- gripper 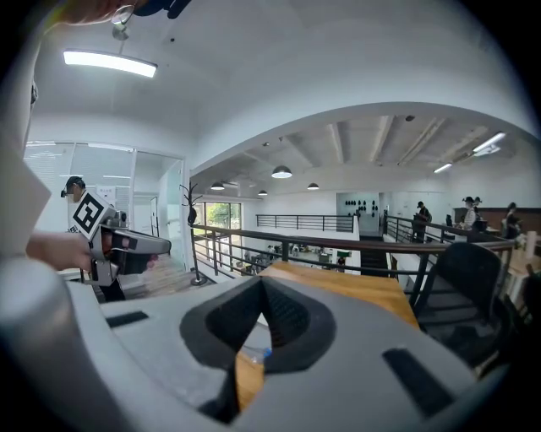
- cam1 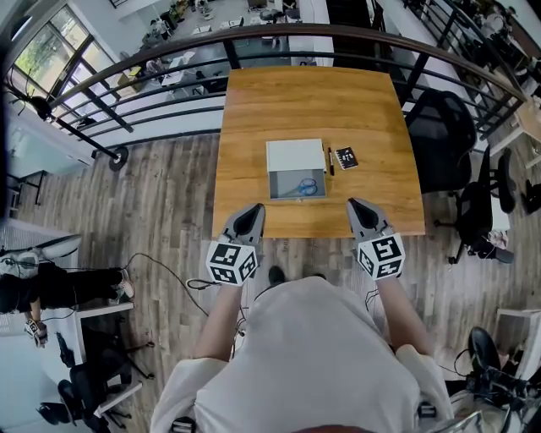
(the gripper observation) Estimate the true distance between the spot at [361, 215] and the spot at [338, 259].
approximately 2.57 m

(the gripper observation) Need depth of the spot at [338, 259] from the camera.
approximately 5.63 m

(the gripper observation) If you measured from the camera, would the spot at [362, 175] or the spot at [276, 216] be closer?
the spot at [362, 175]

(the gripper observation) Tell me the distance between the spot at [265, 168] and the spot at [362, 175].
approximately 4.59 m

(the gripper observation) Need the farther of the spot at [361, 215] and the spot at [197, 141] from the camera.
the spot at [361, 215]

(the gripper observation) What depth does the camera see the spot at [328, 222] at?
approximately 5.96 m

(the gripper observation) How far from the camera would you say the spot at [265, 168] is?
approximately 5.95 m

